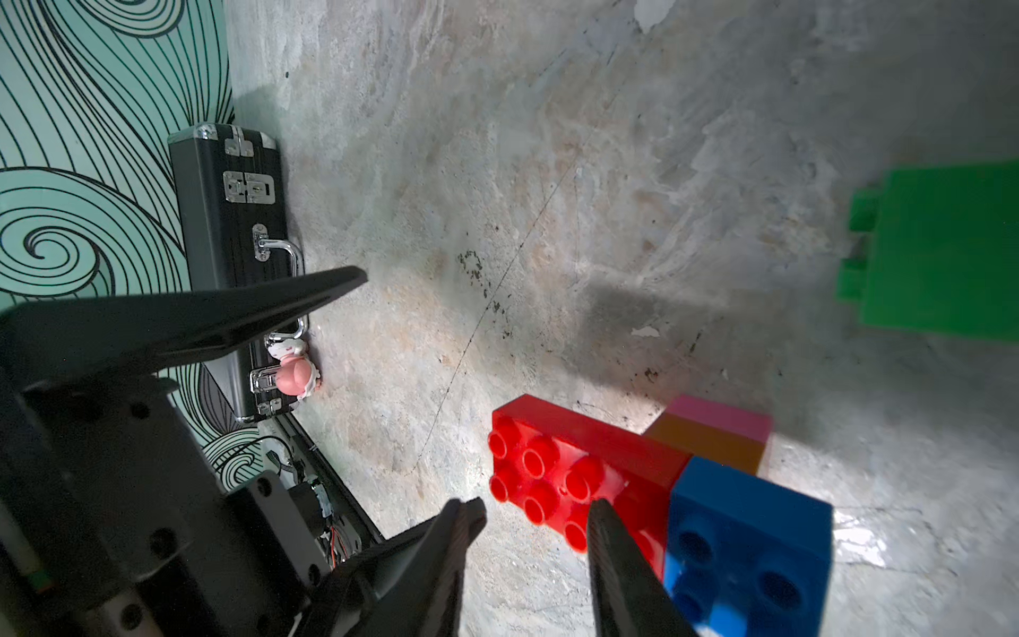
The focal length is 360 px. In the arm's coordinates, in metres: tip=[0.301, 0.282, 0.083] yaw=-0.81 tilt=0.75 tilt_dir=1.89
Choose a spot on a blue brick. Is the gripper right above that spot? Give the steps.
Blue brick: at (748, 556)
Where the gripper would land: (565, 481)
Offset right in the image ≈ 0.049 m
Offset up in the image ≈ 0.005 m, ignoring height (the point only appears below the landing spot because of the viewpoint)
Image right, in the arm's axes = (cos(yaw), sin(yaw)) = (cos(-0.81), sin(-0.81)) = (0.689, -0.724)
Image up, in the arm's axes = (-sin(yaw), cos(yaw)) = (0.724, 0.689)
Move = offset right × image right + offset up × image up = 0.049 × (0.689, -0.724) + 0.005 × (0.724, 0.689) = (0.037, -0.032) m
New position = tip + move = (0.301, 0.282) + (0.037, -0.032) = (0.338, 0.250) m
Length of the move = √(0.037² + (-0.032)²) = 0.049 m
Lined up (within 0.02 m)? 0.049 ≥ 0.02, so no
